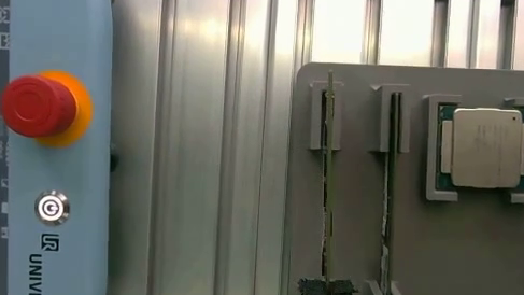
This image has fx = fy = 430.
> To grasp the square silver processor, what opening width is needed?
Somewhere near 39 millimetres.
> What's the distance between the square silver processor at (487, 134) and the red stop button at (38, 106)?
About 223 millimetres.
